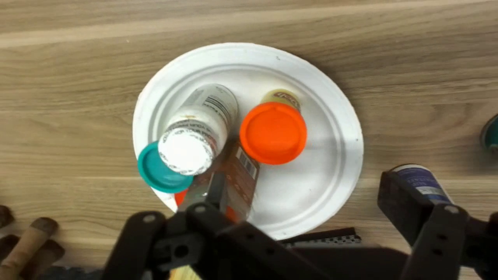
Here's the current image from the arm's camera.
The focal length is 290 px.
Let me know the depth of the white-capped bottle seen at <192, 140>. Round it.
19cm
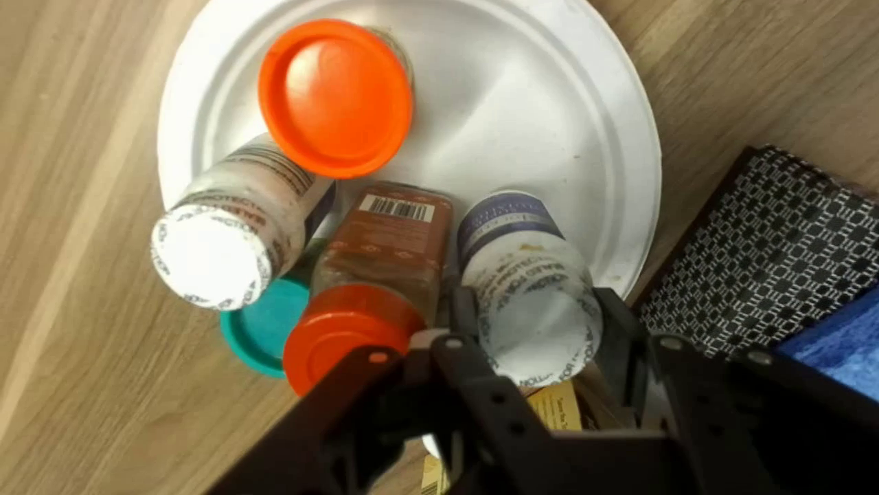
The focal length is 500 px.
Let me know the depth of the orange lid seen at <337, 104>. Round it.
17cm
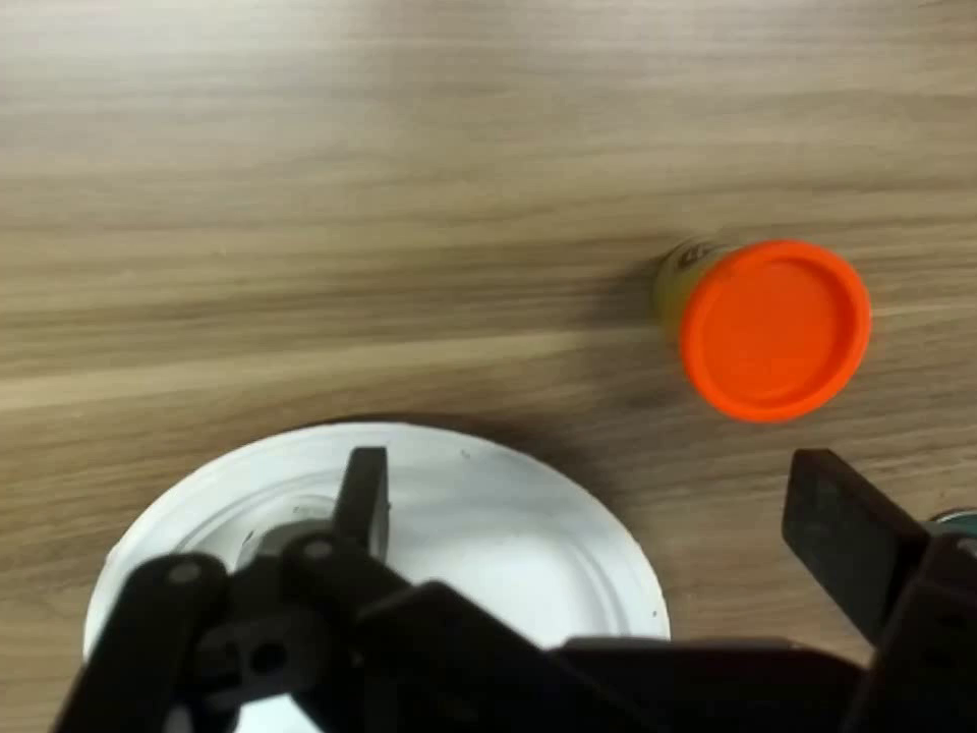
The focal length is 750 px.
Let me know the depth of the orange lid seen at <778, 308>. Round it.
21cm
